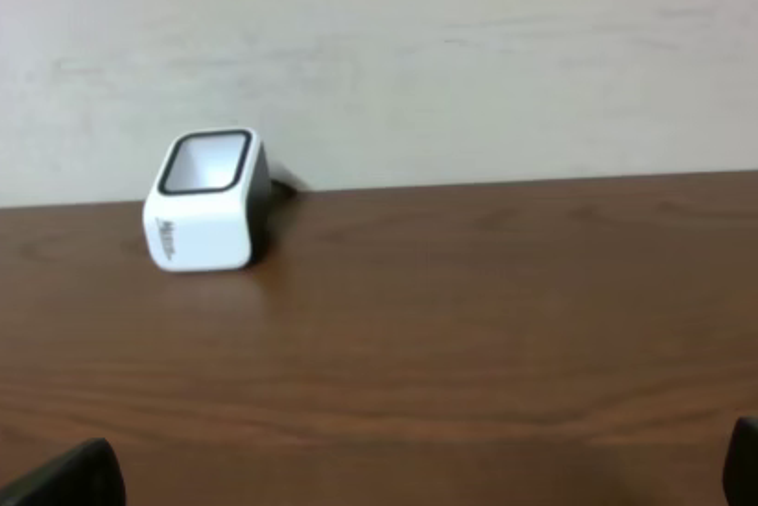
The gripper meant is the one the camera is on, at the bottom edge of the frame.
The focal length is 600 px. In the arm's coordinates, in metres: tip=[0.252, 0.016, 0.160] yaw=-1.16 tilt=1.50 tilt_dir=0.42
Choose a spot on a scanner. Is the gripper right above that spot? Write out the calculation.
Scanner: at (205, 224)
Spot straight below the gripper: below the picture
Gap right in the picture ≈ -0.173 m
Gap up in the picture ≈ 0.363 m
Picture right, in the arm's axes = (cos(yaw), sin(yaw)) = (cos(-1.16), sin(-1.16)) = (0.399, -0.917)
Picture up, in the arm's axes = (-sin(yaw), cos(yaw)) = (0.917, 0.399)
Move = gap right × picture right + gap up × picture up = -0.173 × (0.399, -0.917) + 0.363 × (0.917, 0.399) = (0.264, 0.303) m
New position = tip + move = (0.252, 0.016) + (0.264, 0.303) = (0.516, 0.319) m
Length of the move = √(0.264² + 0.303²) = 0.402 m
Lined up (within 0.02 m)? 0.402 ≥ 0.02, so no
